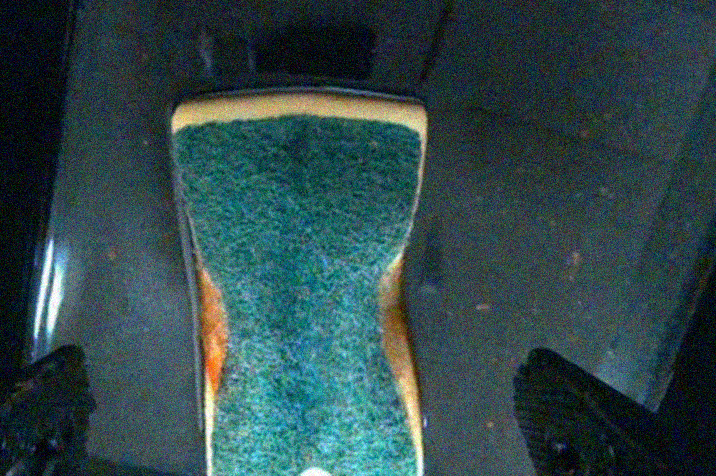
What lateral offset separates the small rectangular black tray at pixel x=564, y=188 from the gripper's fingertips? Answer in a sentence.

In the left-right direction, the small rectangular black tray at pixel x=564, y=188 is displaced from the claw by 6.9 centimetres right.

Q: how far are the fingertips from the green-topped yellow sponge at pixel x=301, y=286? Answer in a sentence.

The straight-line distance between the gripper tips and the green-topped yellow sponge at pixel x=301, y=286 is 2.1 centimetres.

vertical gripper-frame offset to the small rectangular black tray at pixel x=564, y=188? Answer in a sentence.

Measured in the wrist cam image, the small rectangular black tray at pixel x=564, y=188's vertical distance from the end effector's aim line is 1.1 centimetres up.

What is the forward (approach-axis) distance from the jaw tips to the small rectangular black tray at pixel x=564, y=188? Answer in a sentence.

Ignoring sideways offset, the small rectangular black tray at pixel x=564, y=188 is ahead of the fingertips along the gripper's axis by 5.5 centimetres.

